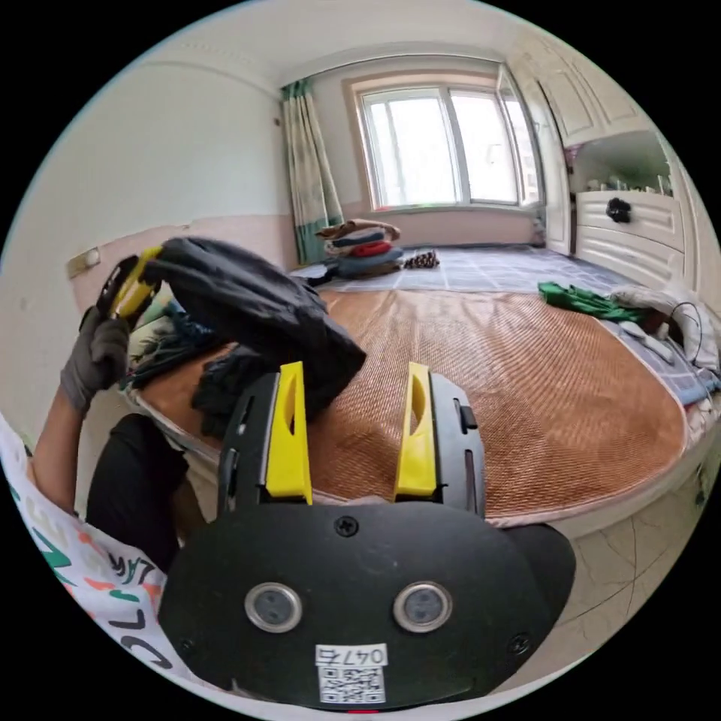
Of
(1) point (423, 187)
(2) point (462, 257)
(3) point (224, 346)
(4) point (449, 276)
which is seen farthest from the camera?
(1) point (423, 187)

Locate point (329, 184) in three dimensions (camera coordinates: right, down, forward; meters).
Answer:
(-0.458, -2.479, 2.213)

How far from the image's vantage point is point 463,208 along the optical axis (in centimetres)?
214.8

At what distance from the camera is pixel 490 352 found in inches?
19.84

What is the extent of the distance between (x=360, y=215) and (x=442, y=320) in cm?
269.1

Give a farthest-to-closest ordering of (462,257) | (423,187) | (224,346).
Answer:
(423,187) → (462,257) → (224,346)

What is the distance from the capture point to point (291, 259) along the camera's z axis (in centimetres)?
262.9

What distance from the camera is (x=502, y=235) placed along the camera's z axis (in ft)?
7.051

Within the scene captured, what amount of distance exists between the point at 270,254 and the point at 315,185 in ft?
3.842

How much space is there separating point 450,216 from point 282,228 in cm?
225.1

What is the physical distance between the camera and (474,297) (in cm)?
84.4

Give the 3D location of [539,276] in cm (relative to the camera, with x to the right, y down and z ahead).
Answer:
(121.6, -62.7, 107.0)

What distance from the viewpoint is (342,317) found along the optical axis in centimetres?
83.9

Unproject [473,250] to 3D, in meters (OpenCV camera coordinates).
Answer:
(1.297, -1.367, 2.061)

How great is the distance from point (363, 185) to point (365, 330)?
2939mm

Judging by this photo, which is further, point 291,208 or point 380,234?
point 291,208

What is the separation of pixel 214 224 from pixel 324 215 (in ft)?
4.710

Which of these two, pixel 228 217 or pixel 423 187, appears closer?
pixel 228 217

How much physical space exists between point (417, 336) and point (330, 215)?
272.8 centimetres

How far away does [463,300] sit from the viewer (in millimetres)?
831

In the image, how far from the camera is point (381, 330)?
0.691 m

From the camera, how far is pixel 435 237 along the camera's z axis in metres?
2.492

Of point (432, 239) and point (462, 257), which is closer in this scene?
point (462, 257)
